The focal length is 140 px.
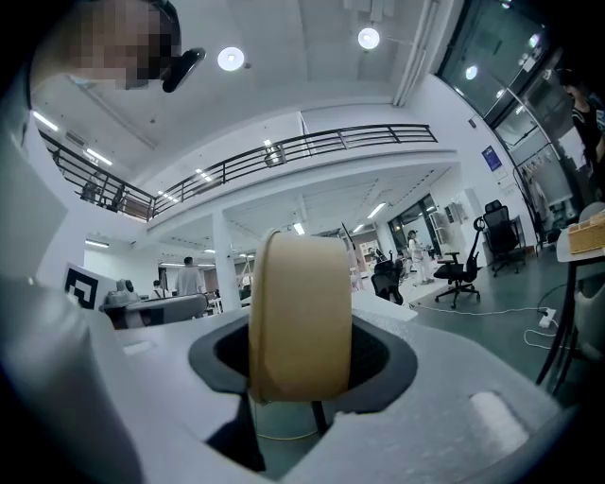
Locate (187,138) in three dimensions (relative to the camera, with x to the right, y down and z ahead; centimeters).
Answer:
(-311.7, -271.7, 281.7)

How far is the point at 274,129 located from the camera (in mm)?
4130

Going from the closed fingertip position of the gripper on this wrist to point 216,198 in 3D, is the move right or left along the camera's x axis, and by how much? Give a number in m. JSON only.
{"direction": "left", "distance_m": 1.560}

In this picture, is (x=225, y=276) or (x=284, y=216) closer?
(x=225, y=276)

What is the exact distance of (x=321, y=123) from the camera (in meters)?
2.806

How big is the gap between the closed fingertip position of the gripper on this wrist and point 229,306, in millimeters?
2369

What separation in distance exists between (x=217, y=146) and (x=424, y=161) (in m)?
6.090

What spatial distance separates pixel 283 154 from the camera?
100.63 inches

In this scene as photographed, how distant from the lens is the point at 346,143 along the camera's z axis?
2471mm

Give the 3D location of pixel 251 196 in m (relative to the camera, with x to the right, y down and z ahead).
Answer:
(-0.825, -0.690, 2.250)

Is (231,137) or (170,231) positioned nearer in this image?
(170,231)

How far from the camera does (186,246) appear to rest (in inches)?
151.81

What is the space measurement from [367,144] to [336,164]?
3.488ft

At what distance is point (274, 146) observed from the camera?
262.1cm

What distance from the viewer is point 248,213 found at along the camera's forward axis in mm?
3216

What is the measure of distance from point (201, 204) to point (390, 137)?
411.4cm

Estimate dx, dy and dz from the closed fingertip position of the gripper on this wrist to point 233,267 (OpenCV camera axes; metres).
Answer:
(-1.132, 0.438, 2.145)

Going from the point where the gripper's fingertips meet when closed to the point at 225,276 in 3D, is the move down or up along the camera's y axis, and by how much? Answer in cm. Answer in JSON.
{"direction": "down", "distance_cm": 55.2}

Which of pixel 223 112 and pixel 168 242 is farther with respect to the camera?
pixel 168 242

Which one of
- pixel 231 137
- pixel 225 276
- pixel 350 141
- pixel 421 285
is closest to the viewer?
pixel 225 276

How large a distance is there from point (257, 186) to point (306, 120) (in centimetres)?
222.9

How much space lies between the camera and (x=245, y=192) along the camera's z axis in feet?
7.475

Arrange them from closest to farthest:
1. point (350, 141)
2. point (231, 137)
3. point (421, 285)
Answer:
1. point (350, 141)
2. point (421, 285)
3. point (231, 137)

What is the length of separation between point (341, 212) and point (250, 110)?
12.317 feet

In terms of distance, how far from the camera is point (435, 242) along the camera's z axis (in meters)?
3.387

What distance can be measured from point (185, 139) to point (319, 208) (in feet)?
13.946

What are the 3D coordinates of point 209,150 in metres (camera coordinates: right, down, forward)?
(-3.415, -3.221, 4.279)
